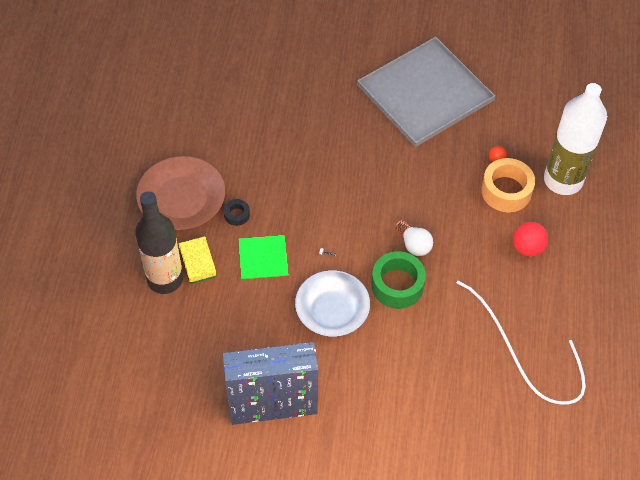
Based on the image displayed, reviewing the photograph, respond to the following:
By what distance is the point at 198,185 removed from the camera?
250.8cm

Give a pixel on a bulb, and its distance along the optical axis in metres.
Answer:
[415,238], 2.381 metres

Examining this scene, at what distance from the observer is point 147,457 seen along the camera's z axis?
218.4 centimetres

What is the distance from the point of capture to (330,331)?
231.6 cm

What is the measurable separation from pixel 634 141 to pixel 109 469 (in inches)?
53.34

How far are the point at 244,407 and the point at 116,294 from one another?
40.4cm

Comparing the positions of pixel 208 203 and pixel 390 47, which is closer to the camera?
pixel 208 203

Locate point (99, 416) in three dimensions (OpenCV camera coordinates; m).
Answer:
(-0.429, 0.343, 2.227)

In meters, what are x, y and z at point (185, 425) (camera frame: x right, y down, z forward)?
(-0.260, 0.359, 2.219)

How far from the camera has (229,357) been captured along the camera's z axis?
207.1 centimetres

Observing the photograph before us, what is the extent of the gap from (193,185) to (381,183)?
1.353 ft

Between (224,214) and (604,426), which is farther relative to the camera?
(224,214)

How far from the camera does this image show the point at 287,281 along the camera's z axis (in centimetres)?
238.9

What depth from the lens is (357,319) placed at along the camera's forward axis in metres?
2.329

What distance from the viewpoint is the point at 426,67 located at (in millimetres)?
2691

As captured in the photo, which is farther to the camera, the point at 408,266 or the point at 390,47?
the point at 390,47

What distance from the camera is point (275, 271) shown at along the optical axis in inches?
94.41

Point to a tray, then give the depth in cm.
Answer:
[425, 91], 265.3 cm

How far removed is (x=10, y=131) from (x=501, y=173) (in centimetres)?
110.4
